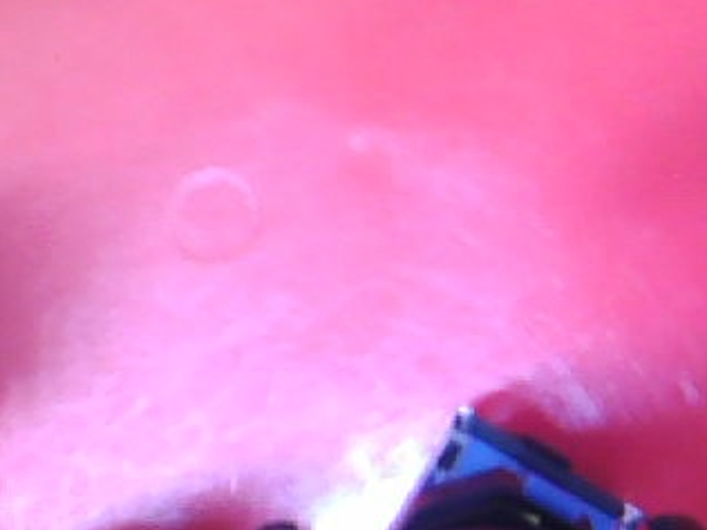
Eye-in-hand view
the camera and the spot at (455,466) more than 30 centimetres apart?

no

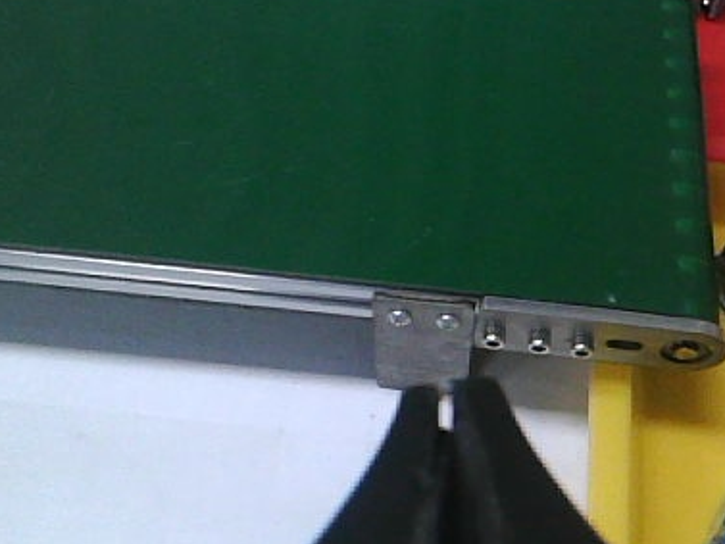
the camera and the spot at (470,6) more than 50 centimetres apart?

no

